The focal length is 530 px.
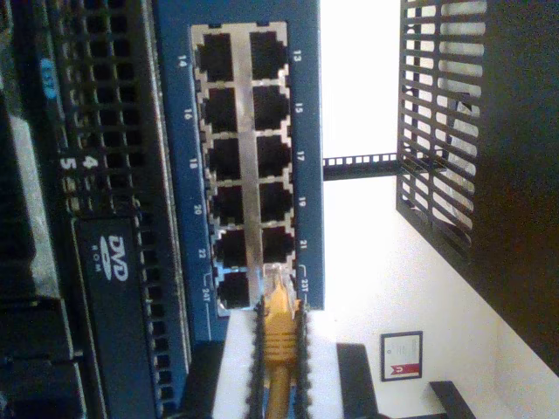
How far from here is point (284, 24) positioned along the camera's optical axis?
14.1 cm

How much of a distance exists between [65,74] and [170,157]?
3.4 cm

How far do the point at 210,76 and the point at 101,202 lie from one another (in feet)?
0.15

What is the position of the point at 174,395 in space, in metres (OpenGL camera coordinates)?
(-0.034, -0.057, -0.163)

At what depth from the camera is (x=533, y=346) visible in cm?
33.4

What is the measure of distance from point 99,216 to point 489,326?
312.3 cm

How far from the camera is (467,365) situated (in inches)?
119.20

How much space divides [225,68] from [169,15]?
1.9cm

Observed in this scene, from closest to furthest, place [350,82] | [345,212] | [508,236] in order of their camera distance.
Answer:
1. [508,236]
2. [350,82]
3. [345,212]

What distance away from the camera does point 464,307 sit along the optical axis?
2918 millimetres

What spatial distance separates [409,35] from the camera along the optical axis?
520 millimetres

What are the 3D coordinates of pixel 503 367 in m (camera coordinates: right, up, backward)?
(1.238, -0.909, -3.052)

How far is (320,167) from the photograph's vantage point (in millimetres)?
156

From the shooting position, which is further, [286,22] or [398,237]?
[398,237]

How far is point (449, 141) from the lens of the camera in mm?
441

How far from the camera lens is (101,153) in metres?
0.14

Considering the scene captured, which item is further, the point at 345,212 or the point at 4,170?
the point at 345,212

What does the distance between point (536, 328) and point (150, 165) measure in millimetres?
281

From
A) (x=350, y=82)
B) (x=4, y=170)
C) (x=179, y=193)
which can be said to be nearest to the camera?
(x=4, y=170)

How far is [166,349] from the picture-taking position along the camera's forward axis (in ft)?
0.52

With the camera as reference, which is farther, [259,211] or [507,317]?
[507,317]

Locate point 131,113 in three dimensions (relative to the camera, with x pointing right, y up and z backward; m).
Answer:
(-0.039, 0.024, -0.135)

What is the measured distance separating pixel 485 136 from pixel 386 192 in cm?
236.4
